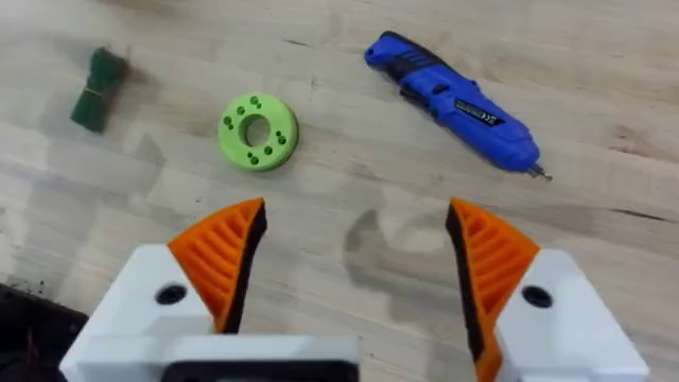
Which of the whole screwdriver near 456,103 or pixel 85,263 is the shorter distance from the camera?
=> whole screwdriver near 456,103
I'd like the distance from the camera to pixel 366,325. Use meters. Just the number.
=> 0.408
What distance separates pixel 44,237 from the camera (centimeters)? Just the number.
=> 48.0
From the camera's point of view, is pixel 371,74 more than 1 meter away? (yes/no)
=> No
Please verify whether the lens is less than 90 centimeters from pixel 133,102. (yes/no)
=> Yes
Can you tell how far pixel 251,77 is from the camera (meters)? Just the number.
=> 0.451
